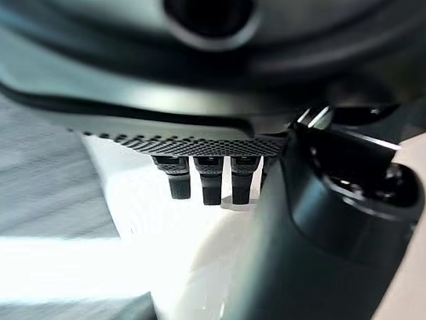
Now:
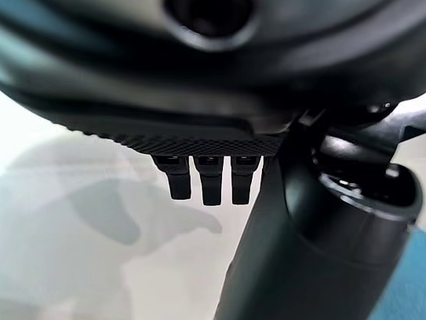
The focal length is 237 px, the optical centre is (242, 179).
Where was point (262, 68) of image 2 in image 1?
on the gripper
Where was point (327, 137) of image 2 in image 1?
moved
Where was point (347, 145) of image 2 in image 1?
moved
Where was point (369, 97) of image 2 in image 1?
on the gripper
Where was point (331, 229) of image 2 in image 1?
on the gripper
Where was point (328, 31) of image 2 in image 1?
on the gripper
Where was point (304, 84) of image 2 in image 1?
on the gripper
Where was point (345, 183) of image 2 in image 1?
on the gripper
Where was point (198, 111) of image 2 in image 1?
on the gripper
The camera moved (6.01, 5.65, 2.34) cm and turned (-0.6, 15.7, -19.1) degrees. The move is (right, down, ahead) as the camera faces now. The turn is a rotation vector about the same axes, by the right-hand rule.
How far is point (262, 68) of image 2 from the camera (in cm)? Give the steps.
Same point in image 1: it moves with the camera, so can't triangulate
Estimated depth ≈ 4.8 cm
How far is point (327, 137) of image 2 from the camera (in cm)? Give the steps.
Same point in image 1: it moved, so can't triangulate
Estimated depth ≈ 6.0 cm
